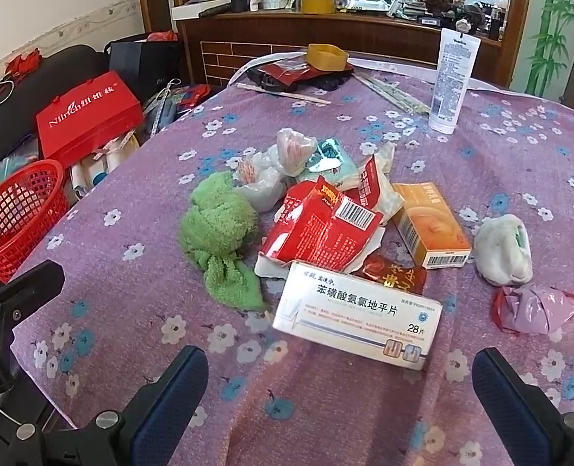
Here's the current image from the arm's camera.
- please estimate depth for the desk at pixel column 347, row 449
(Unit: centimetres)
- ~17.7 centimetres
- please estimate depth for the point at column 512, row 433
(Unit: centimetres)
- ~6.3 centimetres
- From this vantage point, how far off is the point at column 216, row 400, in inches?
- ~8.3 inches
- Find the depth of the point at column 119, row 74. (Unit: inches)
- ~43.7 inches
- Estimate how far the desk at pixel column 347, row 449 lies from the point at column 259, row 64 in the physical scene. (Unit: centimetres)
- ~65.6 centimetres
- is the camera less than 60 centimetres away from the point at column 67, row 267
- yes
